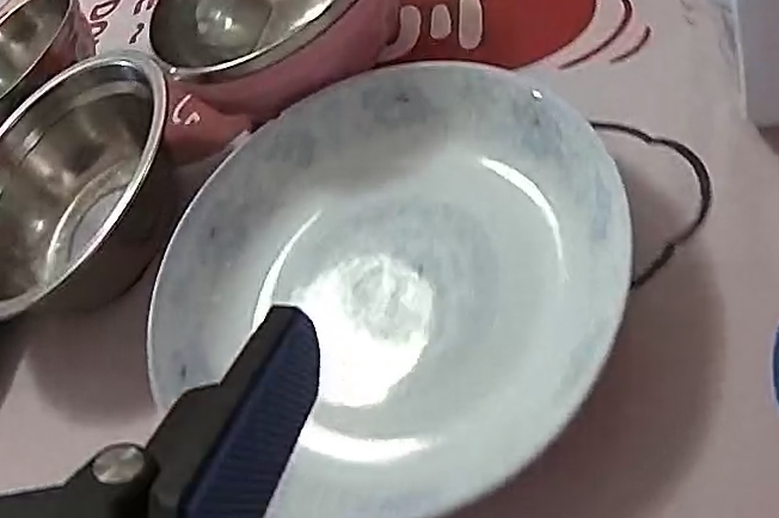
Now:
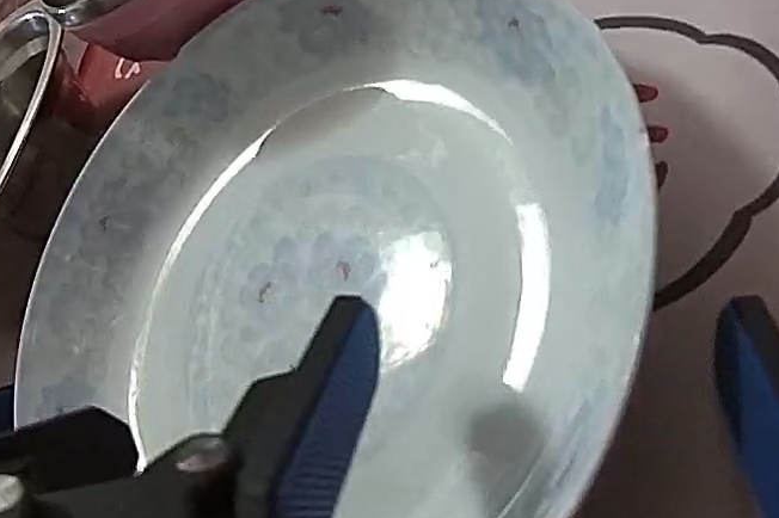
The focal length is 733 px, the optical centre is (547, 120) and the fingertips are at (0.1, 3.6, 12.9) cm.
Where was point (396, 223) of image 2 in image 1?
[453, 239]
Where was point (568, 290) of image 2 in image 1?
[571, 278]
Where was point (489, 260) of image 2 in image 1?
[518, 261]
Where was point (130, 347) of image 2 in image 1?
[236, 321]
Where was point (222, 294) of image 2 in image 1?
[316, 286]
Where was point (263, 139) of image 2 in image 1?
[344, 181]
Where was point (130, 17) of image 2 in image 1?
[244, 86]
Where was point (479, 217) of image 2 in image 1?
[510, 236]
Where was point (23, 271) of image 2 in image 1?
[119, 266]
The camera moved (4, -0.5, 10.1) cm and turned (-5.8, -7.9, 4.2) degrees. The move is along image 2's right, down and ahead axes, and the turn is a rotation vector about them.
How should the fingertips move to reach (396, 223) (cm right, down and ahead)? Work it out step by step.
Match in image 1: (453, 239)
Lens distortion: small
With the camera's turn undone = (453, 239) rotated by (5.8, 7.9, -4.2) degrees = (561, 166)
Shift in x = 561 − 396 = 165 px
Pixels from centre = 561 − 547 = 14 px
Depth = (focal length × move right − pixels from centre × move ahead) / shift = (733 × 4 − 14 × 10.1) / 165 = (2932 − 141.4) / 165 = 2790.6 / 165 = 16.9 cm
Right of the camera = (x − centre x) × depth / focal length = (396 − 547) × 16.9 / 733 = -3.5 cm
Down from the camera = (y − centre y) × depth / focal length = (223 − 120) × 16.9 / 733 = 2.4 cm
From the fingertips = (right, down, depth) − fingertips = (-3.5, 2.4, 16.9) − (0.1, 3.6, 12.9) = (-3.6, -1.2, 4.0) cm
Is that point where the fingertips would close? no
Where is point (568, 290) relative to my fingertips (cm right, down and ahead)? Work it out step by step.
Match in image 1: (571, 278)
Lens distortion: small
With the camera's turn undone = (571, 278) rotated by (5.8, 7.9, -4.2) degrees = (681, 198)
Shift in x = 681 − 568 = 113 px
Pixels from centre = 681 − 547 = 134 px
Depth = (focal length × move right − pixels from centre × move ahead) / shift = (733 × 4 − 134 × 10.1) / 113 = (2932 − 1353.4) / 113 = 1578.6 / 113 = 14.0 cm
Right of the camera = (x − centre x) × depth / focal length = (568 − 547) × 14.0 / 733 = 0.4 cm
Down from the camera = (y − centre y) × depth / focal length = (290 − 120) × 14.0 / 733 = 3.2 cm
From the fingertips = (right, down, depth) − fingertips = (0.4, 3.2, 14.0) − (0.1, 3.6, 12.9) = (0.3, -0.4, 1.1) cm
Is that point where the fingertips would close? maybe
